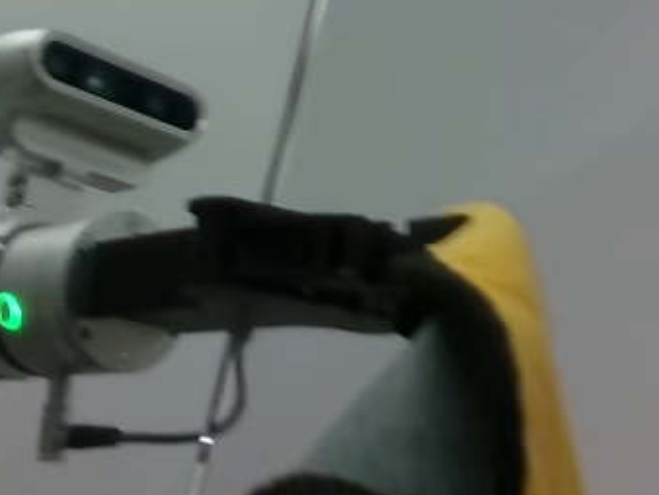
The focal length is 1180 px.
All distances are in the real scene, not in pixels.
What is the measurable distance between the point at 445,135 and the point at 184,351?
23.7 cm

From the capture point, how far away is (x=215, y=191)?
0.767 meters

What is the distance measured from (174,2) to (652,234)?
0.371m

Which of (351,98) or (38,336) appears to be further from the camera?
(351,98)

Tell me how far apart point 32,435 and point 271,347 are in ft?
0.513

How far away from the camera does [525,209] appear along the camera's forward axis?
82.2 centimetres

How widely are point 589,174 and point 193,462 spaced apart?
34.3 cm

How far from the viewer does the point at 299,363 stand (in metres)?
0.757

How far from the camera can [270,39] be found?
31.58 inches

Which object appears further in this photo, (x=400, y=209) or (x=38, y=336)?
(x=400, y=209)

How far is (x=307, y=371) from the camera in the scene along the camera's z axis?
75.7cm

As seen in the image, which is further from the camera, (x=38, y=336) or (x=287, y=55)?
(x=287, y=55)

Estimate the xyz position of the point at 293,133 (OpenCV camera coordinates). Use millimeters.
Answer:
(-24, -77, 791)

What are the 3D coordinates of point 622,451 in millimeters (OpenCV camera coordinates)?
(192, 133, 802)

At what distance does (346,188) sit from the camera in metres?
0.791

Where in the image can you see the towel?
(492, 478)

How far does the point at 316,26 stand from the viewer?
813mm

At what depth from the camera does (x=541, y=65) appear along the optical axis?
33.55 inches
